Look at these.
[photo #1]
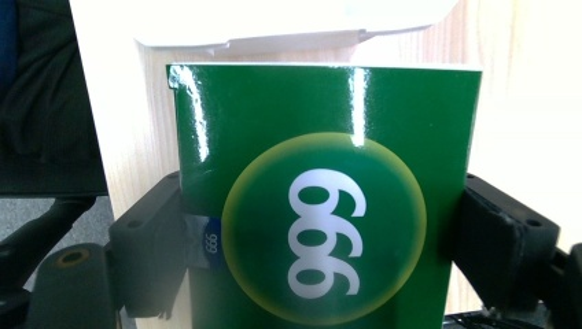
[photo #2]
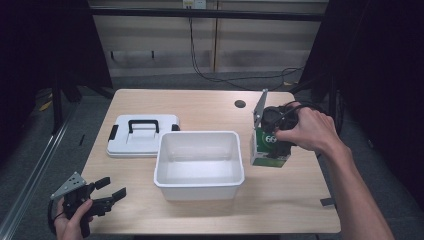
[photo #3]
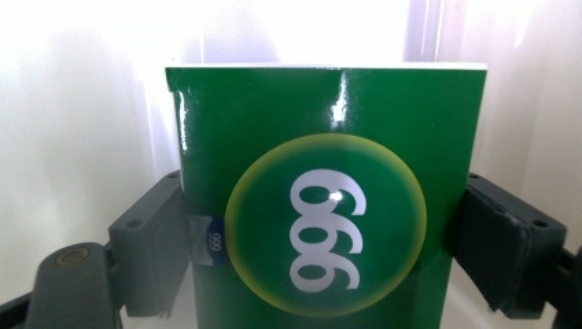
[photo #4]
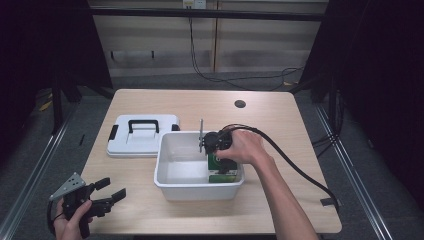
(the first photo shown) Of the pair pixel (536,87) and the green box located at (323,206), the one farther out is pixel (536,87).
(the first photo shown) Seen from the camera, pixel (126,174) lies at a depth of 282mm.
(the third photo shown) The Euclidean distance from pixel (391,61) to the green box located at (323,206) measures 121mm.
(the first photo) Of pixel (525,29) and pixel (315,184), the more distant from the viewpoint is pixel (525,29).
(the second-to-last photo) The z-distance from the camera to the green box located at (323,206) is 76mm.
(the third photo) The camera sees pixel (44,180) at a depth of 178mm.
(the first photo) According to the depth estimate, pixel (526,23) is 287mm from the camera.
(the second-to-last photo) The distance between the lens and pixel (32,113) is 168mm.
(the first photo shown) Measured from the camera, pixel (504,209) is 69mm away.
